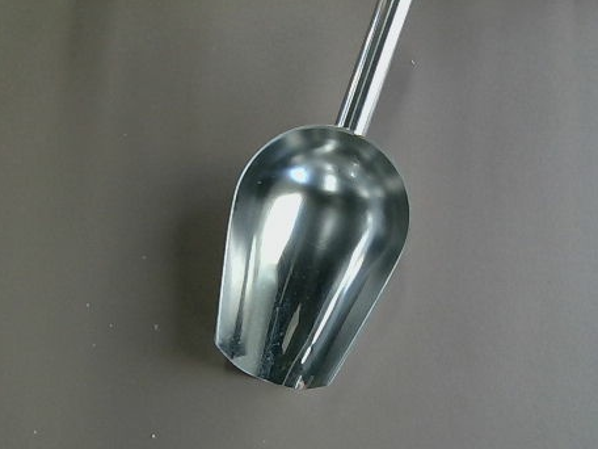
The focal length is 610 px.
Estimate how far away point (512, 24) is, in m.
0.376
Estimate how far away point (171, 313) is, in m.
0.361
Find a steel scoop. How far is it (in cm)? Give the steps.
Pixel: (320, 208)
Endpoints: (256, 154), (404, 189)
Apparent size = √((404 - 256)² + (189 - 154)²) = 152 px
True size ≈ 8.1 cm
Depth = focal length · true size / apparent size = 610 · 8.1 / 152 = 32.5 cm
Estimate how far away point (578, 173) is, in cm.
36.5
